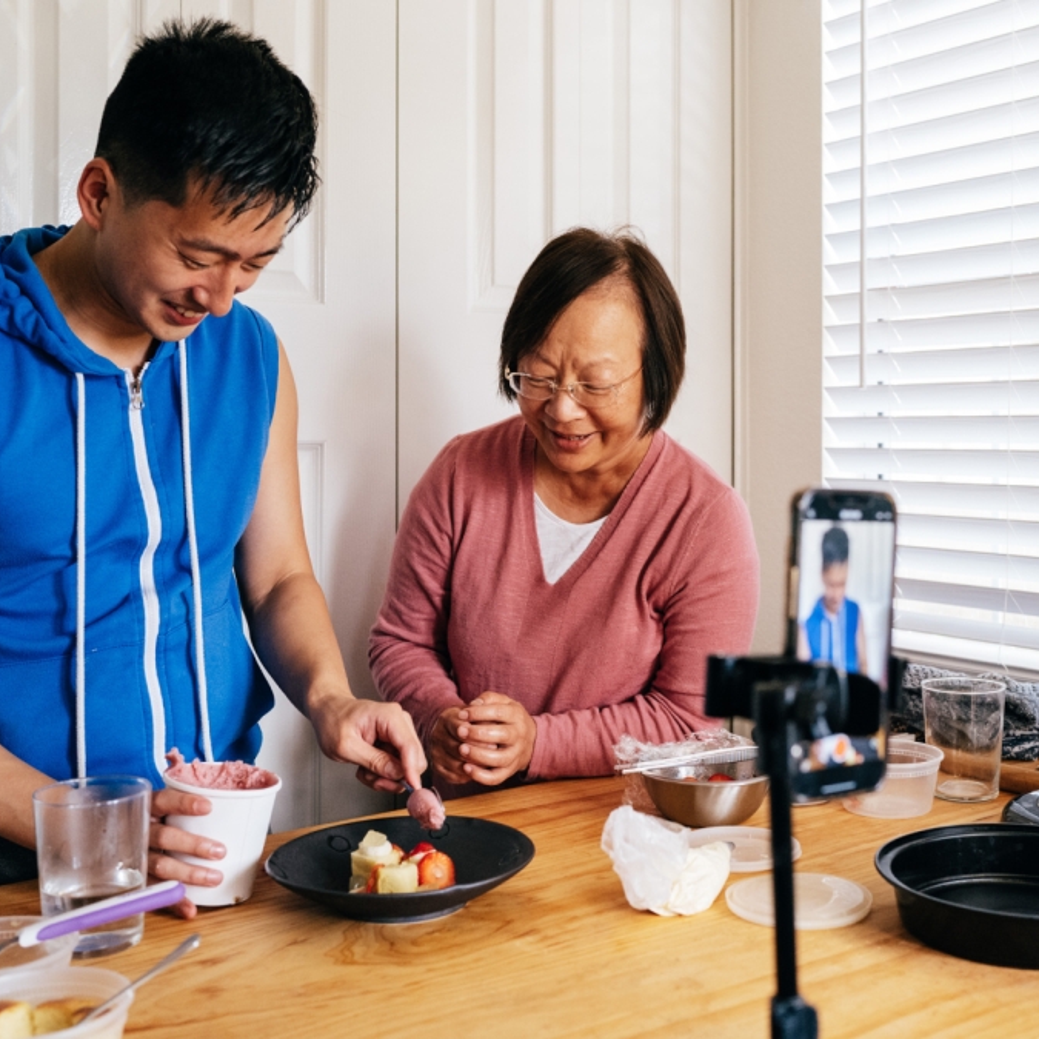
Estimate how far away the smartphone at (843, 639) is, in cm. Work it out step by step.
Opposite edges: (845, 489), (833, 795)
Actual size across the line of sight: about 16.6 cm
Size in the image = sqrt((845 - 833)^2 + (795 - 489)^2) = 306 px
Focal length: about 1170 px
Distance = focal length * actual size / size in the image = 1170 * 16.6 / 306 = 63.5 cm
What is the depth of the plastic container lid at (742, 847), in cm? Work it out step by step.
Opposite edges: (689, 844), (800, 844)
Actual size across the line of sight: about 12.9 cm
Size in the image = 800 - 689 = 111 px
Distance = focal length * actual size / size in the image = 1170 * 12.9 / 111 = 136.0 cm
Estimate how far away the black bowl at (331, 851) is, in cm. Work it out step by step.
Opposite edges: (273, 879), (535, 848)
Actual size across the line of sight: about 28.5 cm
Size in the image = sqrt((535 - 273)^2 + (879 - 848)^2) = 264 px
Distance = focal length * actual size / size in the image = 1170 * 28.5 / 264 = 126.3 cm
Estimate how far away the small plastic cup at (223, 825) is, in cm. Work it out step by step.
Opposite edges: (223, 789), (223, 906)
Actual size across the line of sight: about 11.6 cm
Size in the image = 906 - 789 = 117 px
Distance = focal length * actual size / size in the image = 1170 * 11.6 / 117 = 116.0 cm
